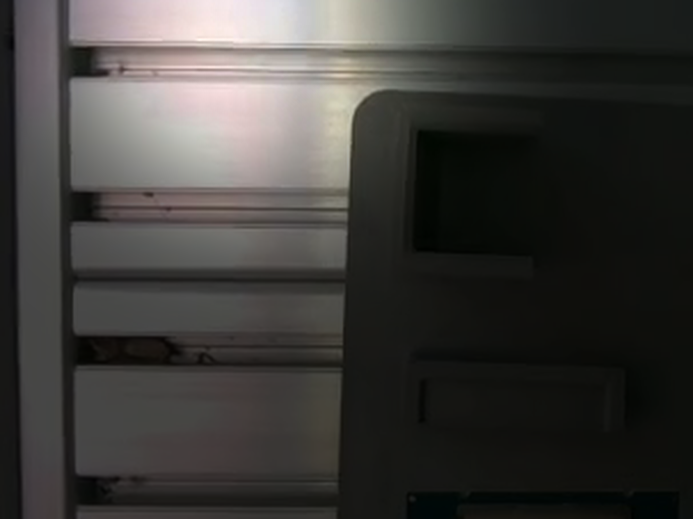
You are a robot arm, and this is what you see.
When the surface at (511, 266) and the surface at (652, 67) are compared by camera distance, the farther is the surface at (652, 67).
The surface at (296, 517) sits 0.259 metres from the camera.
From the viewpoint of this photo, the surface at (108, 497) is 0.269 metres away.
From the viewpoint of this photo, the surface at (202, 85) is 0.257 metres away.
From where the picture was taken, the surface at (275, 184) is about 0.256 metres away.
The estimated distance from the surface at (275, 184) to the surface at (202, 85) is 0.033 metres.
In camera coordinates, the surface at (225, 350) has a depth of 0.262 metres.
